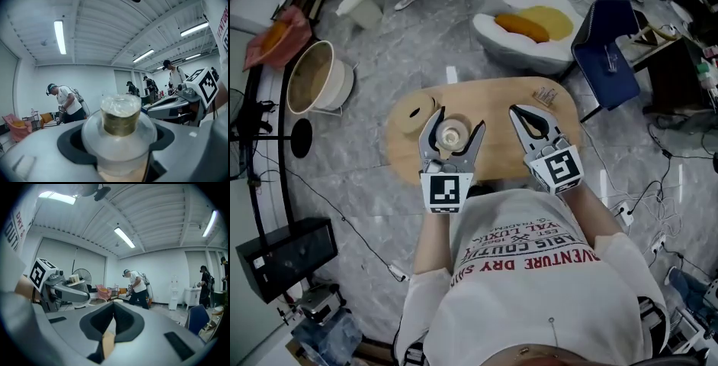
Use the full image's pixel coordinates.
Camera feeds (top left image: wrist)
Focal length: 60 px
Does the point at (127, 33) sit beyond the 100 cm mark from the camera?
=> yep
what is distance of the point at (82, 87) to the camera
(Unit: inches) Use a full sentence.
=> From the viewpoint of this photo, the point at (82, 87) is 111.8 in away.
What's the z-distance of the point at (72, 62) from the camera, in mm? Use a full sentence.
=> The camera sees the point at (72, 62) at a depth of 2518 mm.
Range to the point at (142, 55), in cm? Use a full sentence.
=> The point at (142, 55) lies at roughly 255.1 cm from the camera.
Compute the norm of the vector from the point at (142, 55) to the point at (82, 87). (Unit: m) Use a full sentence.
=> The real-world distance between the point at (142, 55) and the point at (82, 87) is approximately 3.248 m.
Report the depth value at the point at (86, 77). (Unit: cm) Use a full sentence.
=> Relative to the camera, the point at (86, 77) sits at a depth of 297.0 cm.
